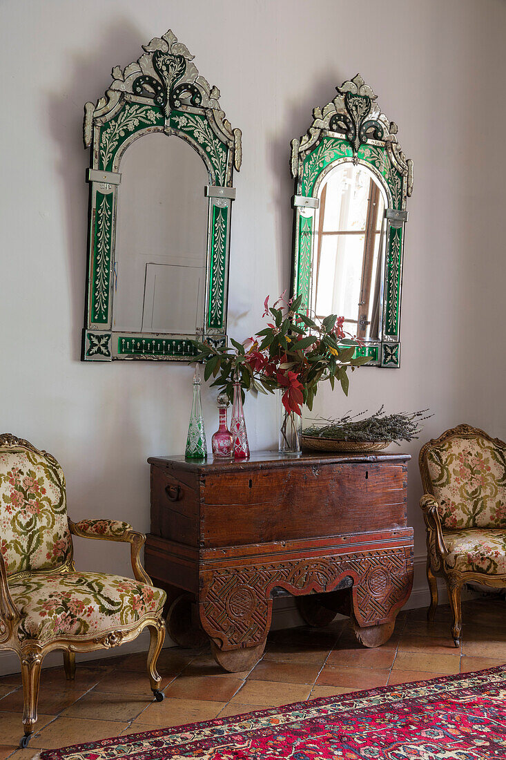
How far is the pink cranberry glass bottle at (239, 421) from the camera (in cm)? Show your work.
Edges: (233, 383), (243, 459)
Actual size ≈ 35.2 cm
Size in pixels = √((243 - 233)² + (459 - 383)²) = 77 px
Focal length ≈ 750 px
Depth = focal length × actual size / size in pixels = 750 × 35.2 / 77 = 342.9 cm
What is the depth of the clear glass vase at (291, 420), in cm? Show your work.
Edges: (280, 392), (279, 453)
Actual size ≈ 30.1 cm
Size in pixels = √((280 - 279)² + (453 - 392)²) = 61 px
Depth = focal length × actual size / size in pixels = 750 × 30.1 / 61 = 370.1 cm
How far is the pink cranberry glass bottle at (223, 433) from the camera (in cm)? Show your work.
Edges: (222, 392), (222, 457)
Actual size ≈ 29.8 cm
Size in pixels = 457 - 392 = 65 px
Depth = focal length × actual size / size in pixels = 750 × 29.8 / 65 = 343.8 cm
